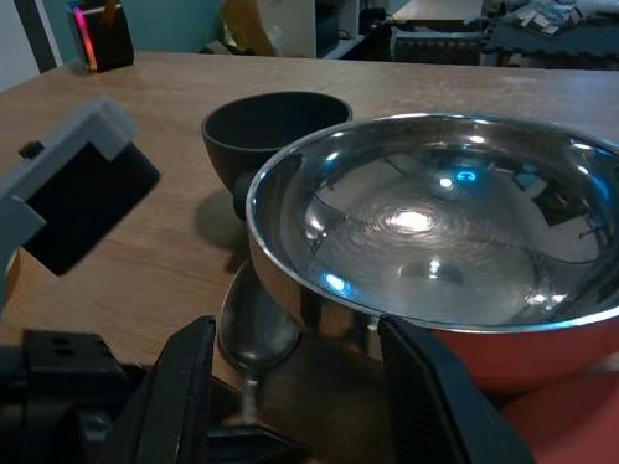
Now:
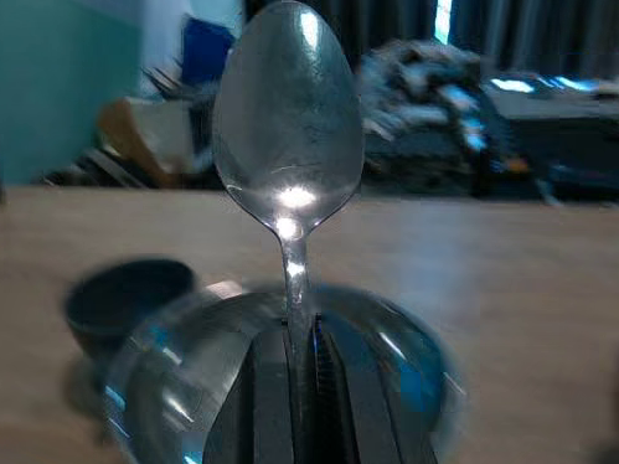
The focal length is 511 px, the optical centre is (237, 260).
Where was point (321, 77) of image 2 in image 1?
out of view
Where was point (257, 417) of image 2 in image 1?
on the gripper
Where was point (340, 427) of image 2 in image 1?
on the gripper
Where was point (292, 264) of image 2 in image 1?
moved
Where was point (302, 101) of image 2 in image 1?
out of view
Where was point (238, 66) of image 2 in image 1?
moved
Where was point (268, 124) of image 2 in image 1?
out of view
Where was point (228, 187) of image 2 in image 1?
moved
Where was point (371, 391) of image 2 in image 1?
on the gripper
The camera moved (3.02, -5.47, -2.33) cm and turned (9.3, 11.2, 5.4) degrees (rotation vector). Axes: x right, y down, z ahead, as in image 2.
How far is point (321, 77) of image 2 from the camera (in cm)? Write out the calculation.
Same point in image 1: out of view, so can't triangulate
Estimated depth: about 13.2 cm
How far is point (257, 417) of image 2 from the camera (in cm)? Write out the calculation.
Same point in image 1: it moves with the camera, so can't triangulate
Estimated depth: about 7.2 cm
